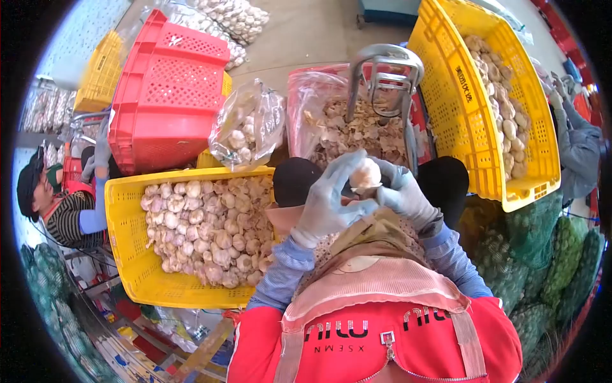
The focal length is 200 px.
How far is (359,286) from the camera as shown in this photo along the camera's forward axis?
308mm

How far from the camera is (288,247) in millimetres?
331

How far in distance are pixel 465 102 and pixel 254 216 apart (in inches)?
27.56

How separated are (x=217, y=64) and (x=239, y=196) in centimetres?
43.7

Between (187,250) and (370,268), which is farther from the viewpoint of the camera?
(187,250)

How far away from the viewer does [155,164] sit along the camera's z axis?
0.550 meters

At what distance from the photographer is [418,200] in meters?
0.308

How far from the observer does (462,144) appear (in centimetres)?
38.8

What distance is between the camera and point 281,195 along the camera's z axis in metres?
0.441

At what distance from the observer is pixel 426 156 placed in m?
0.538

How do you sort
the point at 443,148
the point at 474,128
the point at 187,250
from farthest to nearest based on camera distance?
the point at 187,250 → the point at 443,148 → the point at 474,128

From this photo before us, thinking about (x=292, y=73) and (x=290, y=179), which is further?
(x=292, y=73)

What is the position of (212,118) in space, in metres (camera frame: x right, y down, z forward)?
(-0.278, -0.191, 0.456)

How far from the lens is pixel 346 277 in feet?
1.103

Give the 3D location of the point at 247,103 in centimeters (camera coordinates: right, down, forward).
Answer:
(-20.1, -25.9, 52.8)

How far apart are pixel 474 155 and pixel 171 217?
885 mm

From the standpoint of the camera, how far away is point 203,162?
0.640 m

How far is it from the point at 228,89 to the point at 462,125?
100.1 centimetres

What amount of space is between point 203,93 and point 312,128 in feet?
1.186

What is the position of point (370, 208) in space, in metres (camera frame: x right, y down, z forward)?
(0.090, 0.031, 0.306)

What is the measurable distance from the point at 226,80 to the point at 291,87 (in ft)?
1.659

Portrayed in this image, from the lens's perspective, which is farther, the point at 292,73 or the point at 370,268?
the point at 292,73

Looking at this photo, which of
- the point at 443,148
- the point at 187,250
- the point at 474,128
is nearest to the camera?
the point at 474,128
